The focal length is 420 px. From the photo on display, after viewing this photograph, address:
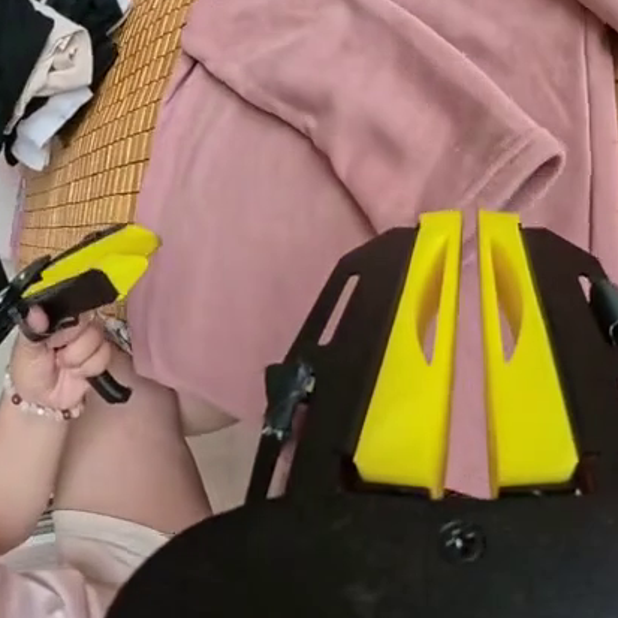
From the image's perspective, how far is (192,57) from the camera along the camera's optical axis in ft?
1.420

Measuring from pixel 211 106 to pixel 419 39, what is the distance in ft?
0.785

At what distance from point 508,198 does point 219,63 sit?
33.3 centimetres

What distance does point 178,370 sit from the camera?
0.432 meters

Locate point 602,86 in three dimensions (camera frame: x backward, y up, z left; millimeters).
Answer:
(-167, 121, -156)

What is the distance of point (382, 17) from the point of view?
26.6cm

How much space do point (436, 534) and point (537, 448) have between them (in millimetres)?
23

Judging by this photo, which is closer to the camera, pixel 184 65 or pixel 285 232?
pixel 285 232

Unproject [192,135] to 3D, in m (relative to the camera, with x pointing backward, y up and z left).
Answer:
(-0.421, 0.171, 0.131)

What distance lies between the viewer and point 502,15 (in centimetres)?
20.2

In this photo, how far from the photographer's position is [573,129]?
0.588ft

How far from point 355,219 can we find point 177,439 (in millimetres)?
416

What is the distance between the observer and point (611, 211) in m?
0.173

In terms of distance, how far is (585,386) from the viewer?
0.206ft

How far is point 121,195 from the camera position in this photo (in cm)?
54.2

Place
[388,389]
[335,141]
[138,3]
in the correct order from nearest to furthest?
[388,389] → [335,141] → [138,3]

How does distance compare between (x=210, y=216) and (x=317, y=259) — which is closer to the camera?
(x=317, y=259)

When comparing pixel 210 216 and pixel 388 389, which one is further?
pixel 210 216

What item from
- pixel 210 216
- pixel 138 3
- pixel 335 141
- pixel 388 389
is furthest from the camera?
pixel 138 3

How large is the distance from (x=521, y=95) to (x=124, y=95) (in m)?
0.602

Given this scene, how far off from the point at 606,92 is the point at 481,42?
9.1 centimetres

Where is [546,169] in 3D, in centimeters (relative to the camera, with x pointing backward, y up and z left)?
(-19.1, 7.3, -12.6)

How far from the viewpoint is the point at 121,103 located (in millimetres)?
583
